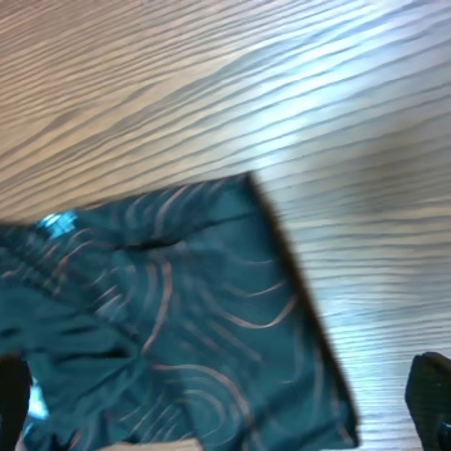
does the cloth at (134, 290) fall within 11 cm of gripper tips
no
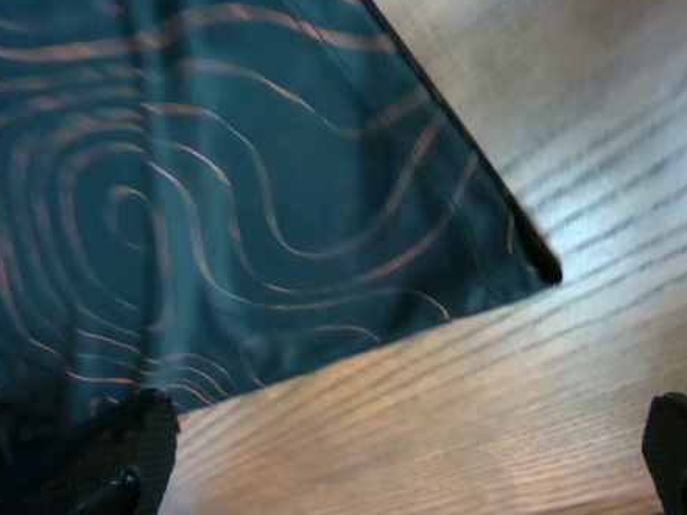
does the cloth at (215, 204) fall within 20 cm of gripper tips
yes
